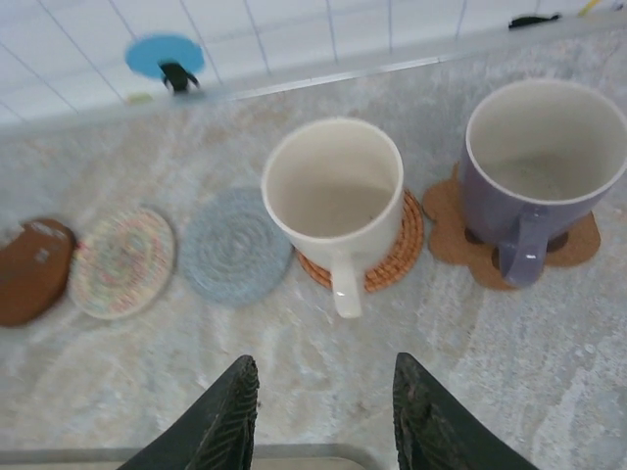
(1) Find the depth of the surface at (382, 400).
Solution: 0.265 m.
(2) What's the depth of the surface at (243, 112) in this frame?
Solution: 0.403 m.
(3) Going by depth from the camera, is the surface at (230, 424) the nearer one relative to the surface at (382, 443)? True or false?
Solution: True.
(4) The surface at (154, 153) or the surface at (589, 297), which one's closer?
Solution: The surface at (589, 297).
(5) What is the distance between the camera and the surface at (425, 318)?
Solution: 0.281 m.
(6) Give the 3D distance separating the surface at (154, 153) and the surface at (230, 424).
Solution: 0.391 m.
